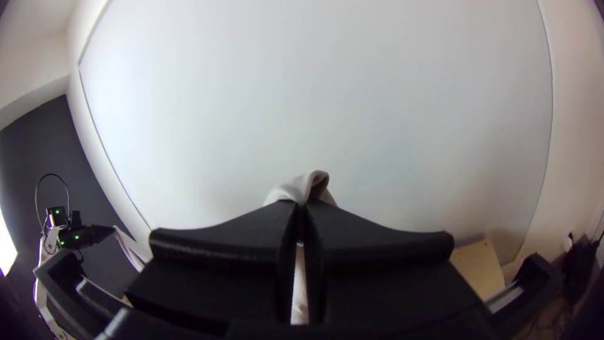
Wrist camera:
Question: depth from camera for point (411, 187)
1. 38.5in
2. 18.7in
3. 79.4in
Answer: 2

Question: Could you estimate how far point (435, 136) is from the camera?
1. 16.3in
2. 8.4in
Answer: 1

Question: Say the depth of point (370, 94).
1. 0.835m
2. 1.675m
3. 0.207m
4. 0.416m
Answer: 4

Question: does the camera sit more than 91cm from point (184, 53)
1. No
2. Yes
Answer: 1

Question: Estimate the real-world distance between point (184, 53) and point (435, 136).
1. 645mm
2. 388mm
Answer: 1

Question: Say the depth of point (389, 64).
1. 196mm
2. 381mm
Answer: 2

